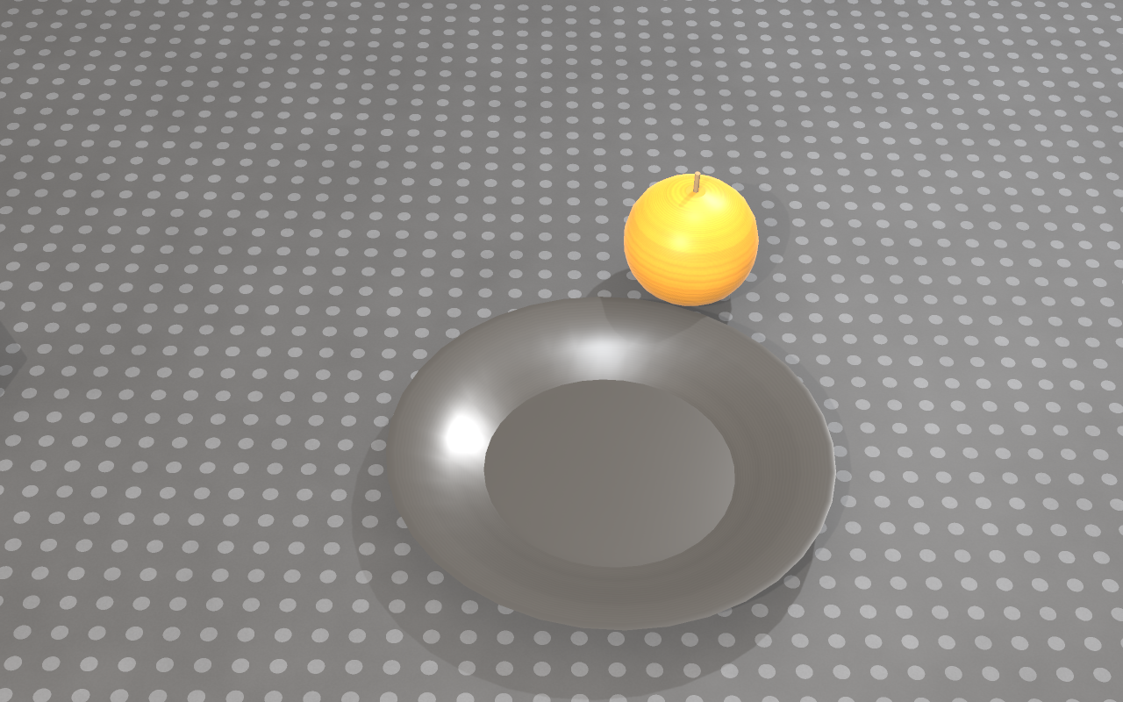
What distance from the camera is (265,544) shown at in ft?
2.06

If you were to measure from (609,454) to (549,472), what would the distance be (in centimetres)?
2.8

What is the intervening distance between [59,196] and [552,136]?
25.6cm

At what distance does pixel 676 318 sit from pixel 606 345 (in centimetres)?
3.5

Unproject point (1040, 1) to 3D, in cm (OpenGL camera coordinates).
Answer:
(29.1, 21.2, -94.5)

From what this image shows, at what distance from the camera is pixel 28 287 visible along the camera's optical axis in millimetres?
738

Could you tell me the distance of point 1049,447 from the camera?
0.68m

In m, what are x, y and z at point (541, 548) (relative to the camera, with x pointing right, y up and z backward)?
(-0.008, -0.080, -0.625)

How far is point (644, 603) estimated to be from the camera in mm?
595

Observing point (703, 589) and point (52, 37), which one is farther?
point (52, 37)

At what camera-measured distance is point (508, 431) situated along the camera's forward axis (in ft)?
2.20

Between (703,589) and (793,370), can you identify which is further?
(793,370)

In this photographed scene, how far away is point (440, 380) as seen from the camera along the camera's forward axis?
2.223ft

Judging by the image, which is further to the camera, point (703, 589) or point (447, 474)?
point (447, 474)

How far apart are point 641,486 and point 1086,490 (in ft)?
0.62

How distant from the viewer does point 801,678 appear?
1.930 feet

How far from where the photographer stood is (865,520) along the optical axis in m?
0.65
